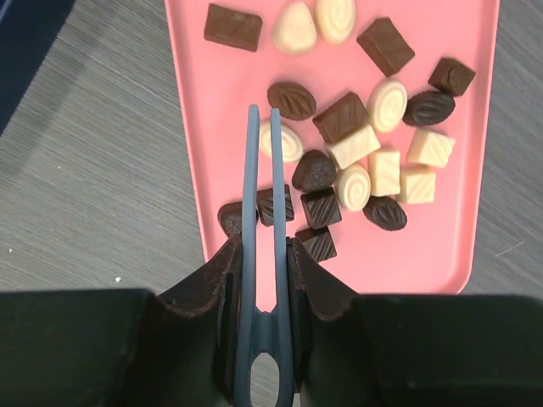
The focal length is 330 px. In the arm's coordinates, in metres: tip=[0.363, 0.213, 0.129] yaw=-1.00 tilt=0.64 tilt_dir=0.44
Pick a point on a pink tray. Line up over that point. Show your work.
Pink tray: at (213, 109)
Going straight down, the gripper lands at: (255, 195)
Gap right in the image ≈ -0.029 m
Gap up in the image ≈ 0.060 m
Image right, in the arm's axes = (cos(yaw), sin(yaw)) = (cos(-1.00), sin(-1.00)) = (0.540, -0.841)
Image up, in the arm's axes = (-sin(yaw), cos(yaw)) = (0.841, 0.540)
Move = gap right × image right + gap up × image up = -0.029 × (0.540, -0.841) + 0.060 × (0.841, 0.540) = (0.035, 0.057) m
Target = tip + move = (0.363, 0.213) + (0.035, 0.057) = (0.398, 0.270) m
Distance to move = √(0.035² + 0.057²) = 0.067 m
Lined up before the move (within 0.02 m)? 0.067 ≥ 0.02, so no
